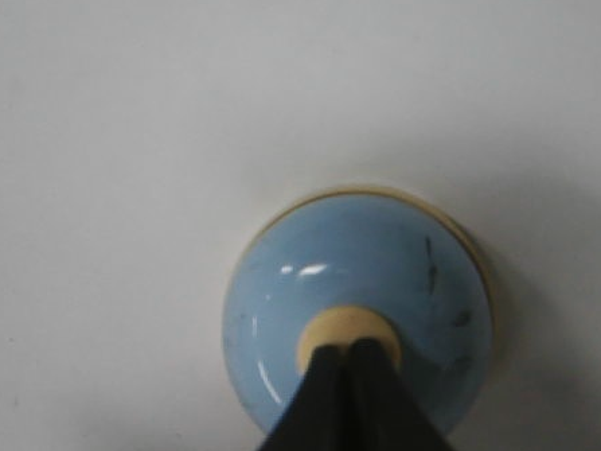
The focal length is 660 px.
| d(pixel column 359, row 42, pixel column 244, row 209) (inches) | 2.0 |
| pixel column 359, row 42 camera range (inches) | 6.4 |
| Distance (pixel column 371, row 30, pixel column 305, row 393) (inches) | 3.9 |
| Distance (pixel column 174, row 159, pixel column 490, row 193) (inches) | 3.1 |
| closer to viewer pixel column 305, row 393 vs pixel column 174, row 159 | pixel column 305, row 393 |
